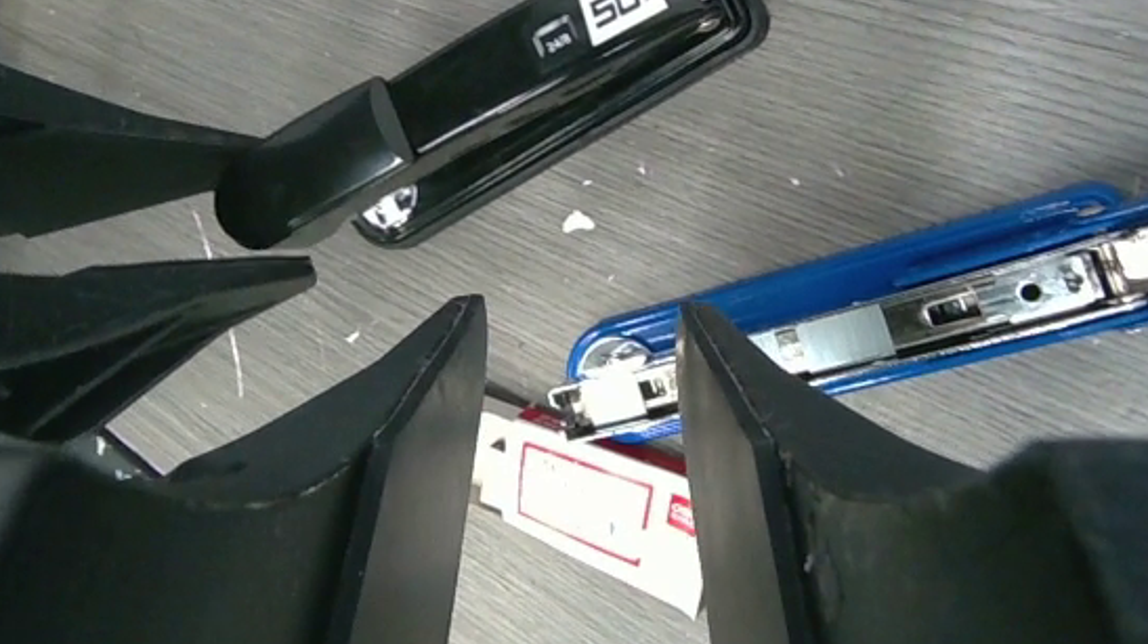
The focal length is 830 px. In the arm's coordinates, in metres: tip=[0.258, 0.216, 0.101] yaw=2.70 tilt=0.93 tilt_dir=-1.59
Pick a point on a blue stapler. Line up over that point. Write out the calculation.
Blue stapler: pixel (1079, 261)
Spot straight below the gripper: (742, 268)
Offset right in the picture ≈ 0.080 m
Offset up in the picture ≈ 0.008 m
Picture right, in the arm's axes = (cos(yaw), sin(yaw)) = (cos(2.70), sin(2.70)) = (-0.904, 0.427)
Picture up, in the arm's axes = (-sin(yaw), cos(yaw)) = (-0.427, -0.904)
Move = offset right × picture right + offset up × picture up = 0.080 × (-0.904, 0.427) + 0.008 × (-0.427, -0.904) = (-0.076, 0.027) m
New position = tip + move = (0.258, 0.216) + (-0.076, 0.027) = (0.182, 0.243) m
Distance to move = √((-0.076)² + 0.027²) = 0.081 m
Lined up before moving (within 0.02 m)? 0.081 ≥ 0.02, so no
